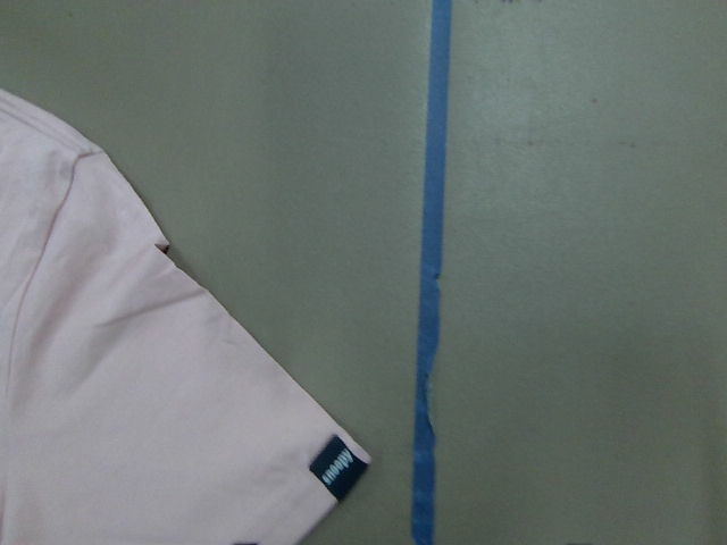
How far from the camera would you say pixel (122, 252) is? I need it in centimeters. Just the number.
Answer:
26.9
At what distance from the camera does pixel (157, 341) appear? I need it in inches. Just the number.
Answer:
10.2
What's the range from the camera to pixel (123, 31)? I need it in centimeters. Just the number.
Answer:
29.9
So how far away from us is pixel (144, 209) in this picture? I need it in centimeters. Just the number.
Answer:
27.3
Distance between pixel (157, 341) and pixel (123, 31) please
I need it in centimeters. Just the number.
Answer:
18.0
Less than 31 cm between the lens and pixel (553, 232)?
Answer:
Yep
